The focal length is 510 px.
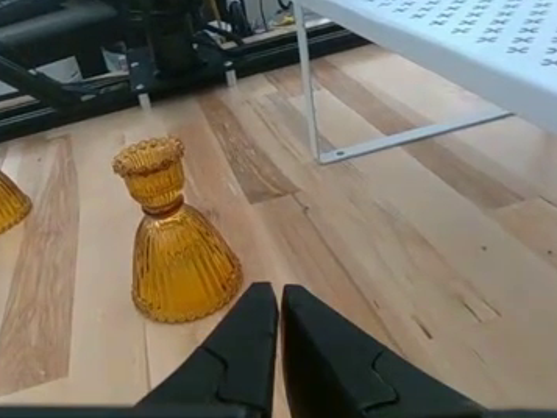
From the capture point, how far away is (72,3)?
0.88m

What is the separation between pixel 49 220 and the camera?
0.40m

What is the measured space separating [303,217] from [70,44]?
2.207 ft

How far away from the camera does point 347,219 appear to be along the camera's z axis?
0.34m

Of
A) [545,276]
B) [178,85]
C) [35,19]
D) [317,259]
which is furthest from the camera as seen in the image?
[35,19]

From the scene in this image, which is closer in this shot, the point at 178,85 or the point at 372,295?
the point at 372,295

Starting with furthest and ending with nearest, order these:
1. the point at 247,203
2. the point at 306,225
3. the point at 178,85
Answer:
the point at 178,85 → the point at 247,203 → the point at 306,225

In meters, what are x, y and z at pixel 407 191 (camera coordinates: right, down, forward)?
(0.088, -0.012, 0.361)

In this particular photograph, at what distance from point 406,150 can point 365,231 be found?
4.27 inches

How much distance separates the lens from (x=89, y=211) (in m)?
0.40

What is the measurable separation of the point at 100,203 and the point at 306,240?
185 mm

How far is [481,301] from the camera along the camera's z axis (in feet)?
0.88

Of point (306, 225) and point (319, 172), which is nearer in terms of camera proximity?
point (306, 225)

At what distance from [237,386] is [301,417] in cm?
2.7

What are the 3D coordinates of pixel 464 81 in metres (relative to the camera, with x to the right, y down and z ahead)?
(0.063, -0.043, 0.182)

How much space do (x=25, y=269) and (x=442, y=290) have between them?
274mm

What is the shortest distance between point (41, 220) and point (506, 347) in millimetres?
342

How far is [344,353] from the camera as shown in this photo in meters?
0.07

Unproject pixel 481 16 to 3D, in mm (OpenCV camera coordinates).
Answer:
(79, -76, 209)

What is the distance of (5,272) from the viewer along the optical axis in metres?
0.34

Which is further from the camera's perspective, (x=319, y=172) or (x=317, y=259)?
(x=319, y=172)

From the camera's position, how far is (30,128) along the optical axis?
1.882ft

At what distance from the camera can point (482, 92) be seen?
17.2 cm
